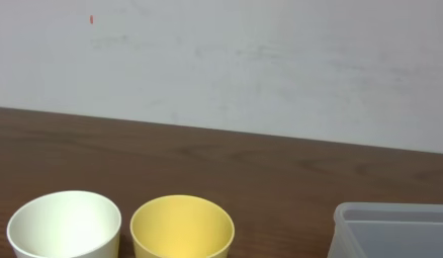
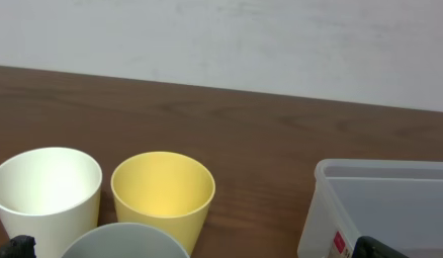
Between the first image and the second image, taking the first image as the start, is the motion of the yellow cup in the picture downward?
no

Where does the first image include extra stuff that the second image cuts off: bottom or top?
top

